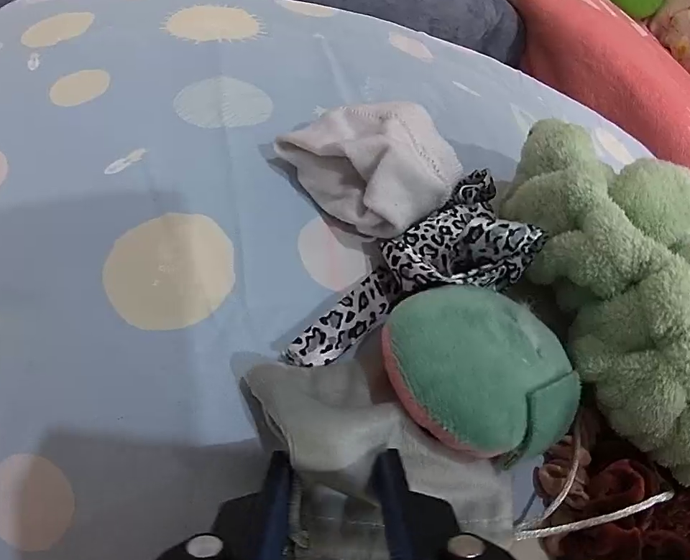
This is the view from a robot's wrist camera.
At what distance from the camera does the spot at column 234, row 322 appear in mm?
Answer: The camera is 139 mm from the spot at column 234, row 322.
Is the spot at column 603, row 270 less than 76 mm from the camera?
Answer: nope
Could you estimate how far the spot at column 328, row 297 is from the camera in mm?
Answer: I'd say 153 mm.
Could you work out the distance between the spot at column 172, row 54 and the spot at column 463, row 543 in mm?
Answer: Best guess: 258 mm.
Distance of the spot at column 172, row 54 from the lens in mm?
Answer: Close to 214 mm.
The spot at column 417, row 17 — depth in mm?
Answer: Somewhere near 476 mm.
